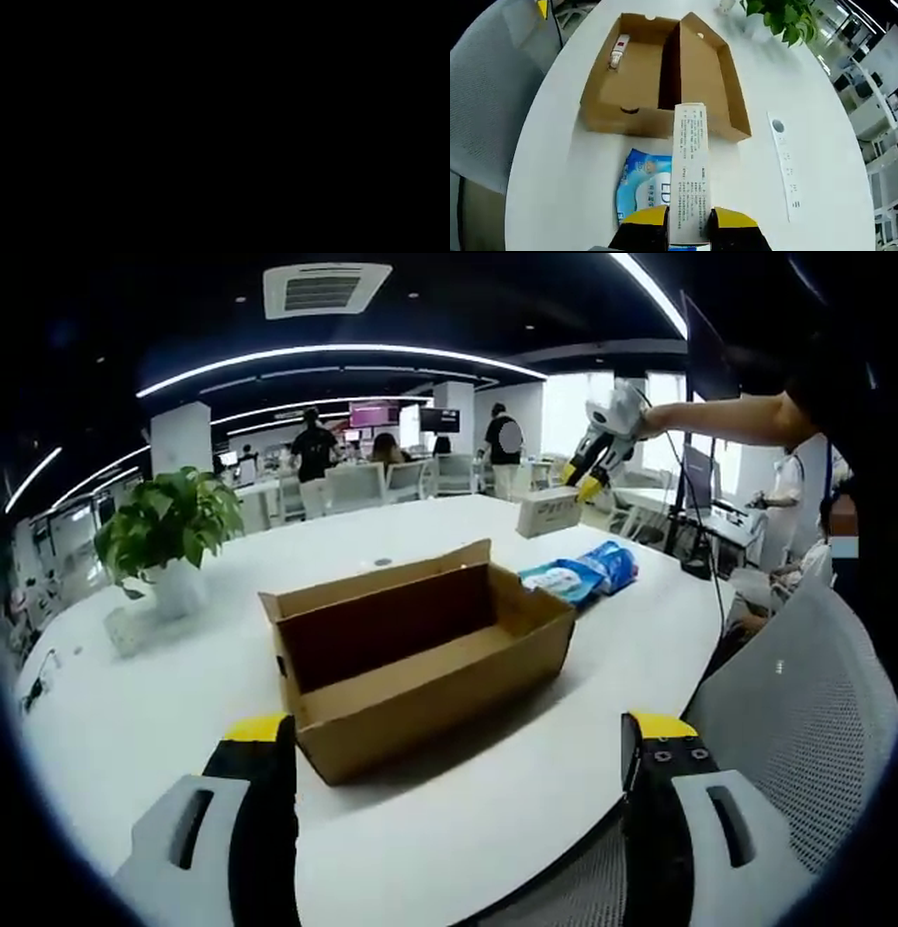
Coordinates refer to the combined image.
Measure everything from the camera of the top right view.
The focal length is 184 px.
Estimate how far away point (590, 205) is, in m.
0.24
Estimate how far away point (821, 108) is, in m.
0.60
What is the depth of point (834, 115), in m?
0.61
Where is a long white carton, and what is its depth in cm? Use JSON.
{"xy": [688, 172], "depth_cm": 12.2}
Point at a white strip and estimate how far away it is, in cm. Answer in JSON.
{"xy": [785, 177], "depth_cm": 37.6}
